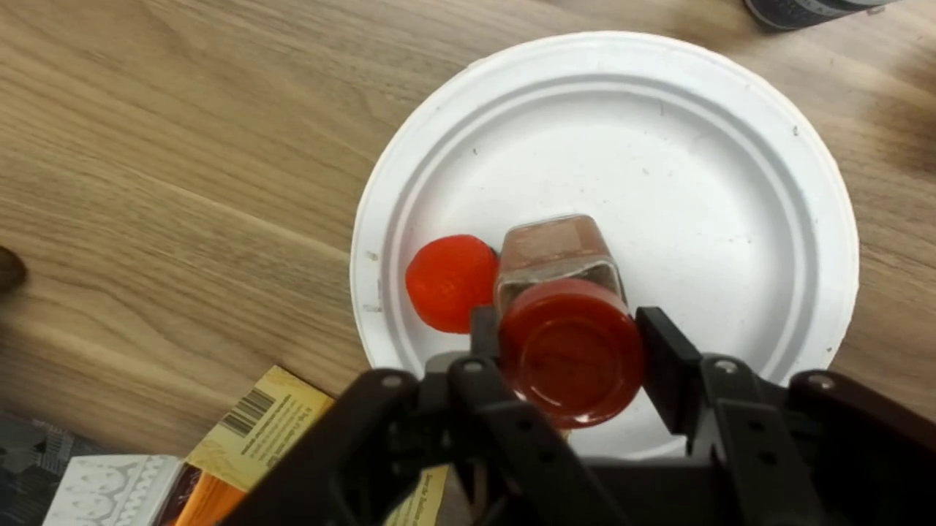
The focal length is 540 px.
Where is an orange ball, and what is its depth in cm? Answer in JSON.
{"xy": [452, 283], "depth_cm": 22.4}
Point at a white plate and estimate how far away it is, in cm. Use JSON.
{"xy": [812, 219], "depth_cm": 22.0}
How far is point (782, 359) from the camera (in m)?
0.242
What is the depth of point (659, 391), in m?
0.151
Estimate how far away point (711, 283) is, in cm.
25.1
